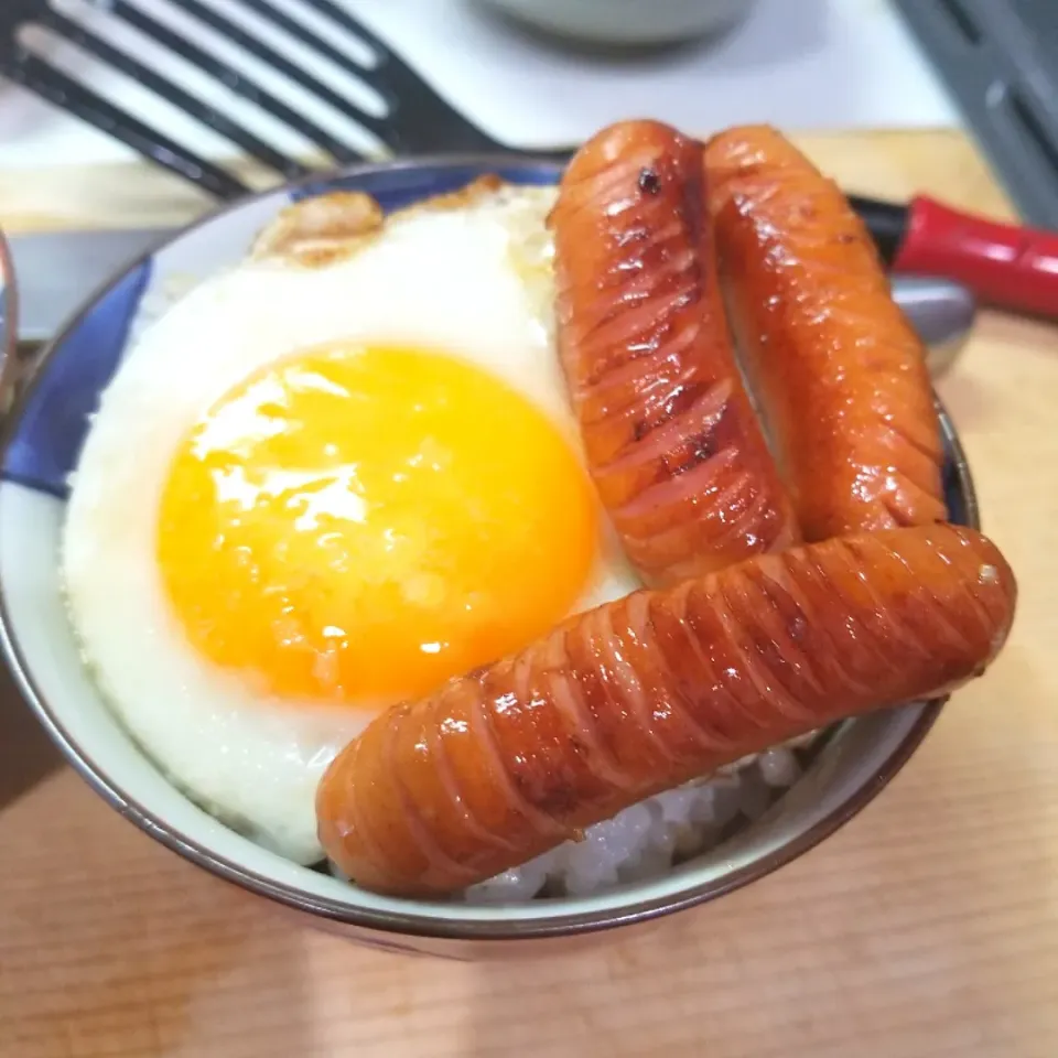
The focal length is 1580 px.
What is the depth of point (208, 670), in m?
0.18
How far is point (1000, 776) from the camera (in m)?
0.21
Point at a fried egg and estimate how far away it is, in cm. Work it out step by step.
Pixel: (332, 494)
Edge pixels: (161, 764), (525, 191)
Size in pixels = √((525 - 161)² + (764 - 191)²) = 679 px
Actual size ≈ 8.2 cm
Depth = focal length · actual size / size in pixels = 1580 · 8.2 / 679 = 19.1 cm
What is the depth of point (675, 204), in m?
0.18
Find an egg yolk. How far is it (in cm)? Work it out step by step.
Pixel: (373, 526)
Edge pixels: (158, 546), (594, 503)
Size in pixels = √((594 - 158)² + (546 - 503)²) = 438 px
Actual size ≈ 5.2 cm
Depth = focal length · actual size / size in pixels = 1580 · 5.2 / 438 = 18.8 cm
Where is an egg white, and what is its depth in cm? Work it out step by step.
Pixel: (183, 376)
Edge pixels: (133, 734), (503, 189)
Size in pixels = √((503 - 133)² + (734 - 189)²) = 659 px
Actual size ≈ 8.3 cm
Depth = focal length · actual size / size in pixels = 1580 · 8.3 / 659 = 19.9 cm
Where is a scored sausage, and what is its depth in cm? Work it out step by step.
Pixel: (658, 701)
Edge pixels: (322, 833), (1005, 563)
Size in pixels = √((1005 - 322)² + (833 - 563)²) = 734 px
Actual size ≈ 7.2 cm
Depth = focal length · actual size / size in pixels = 1580 · 7.2 / 734 = 15.5 cm
